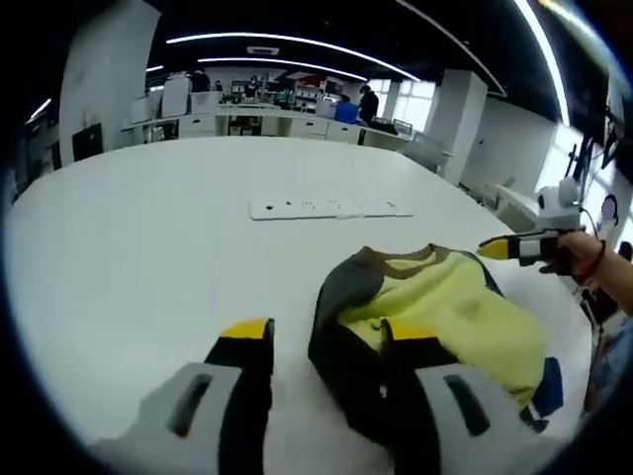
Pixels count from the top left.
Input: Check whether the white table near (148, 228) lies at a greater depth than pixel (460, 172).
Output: No
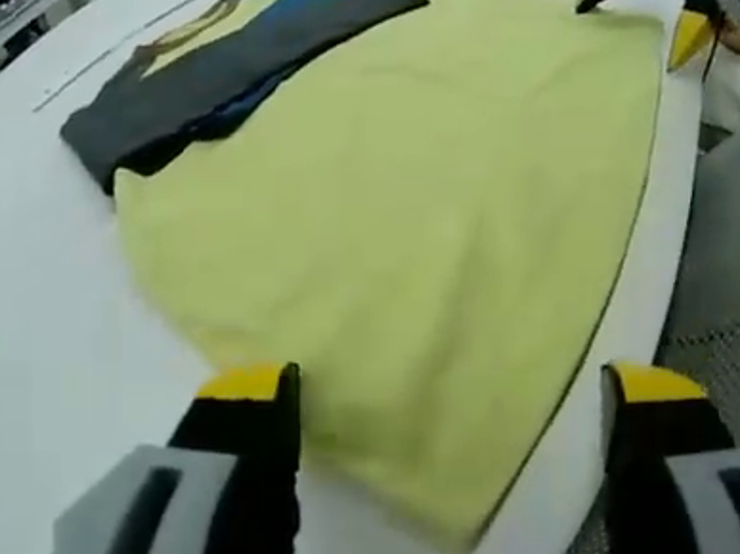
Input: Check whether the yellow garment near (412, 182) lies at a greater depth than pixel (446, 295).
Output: Yes
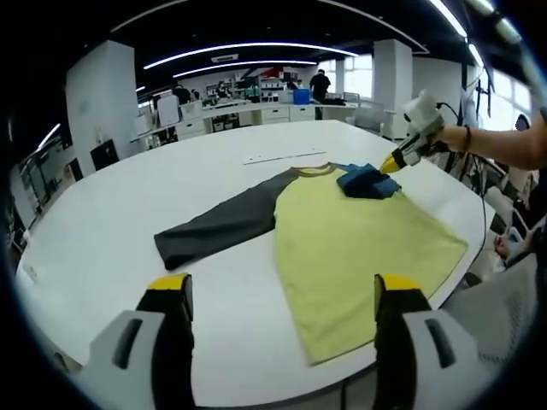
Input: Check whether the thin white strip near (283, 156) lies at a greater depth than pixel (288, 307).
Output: Yes
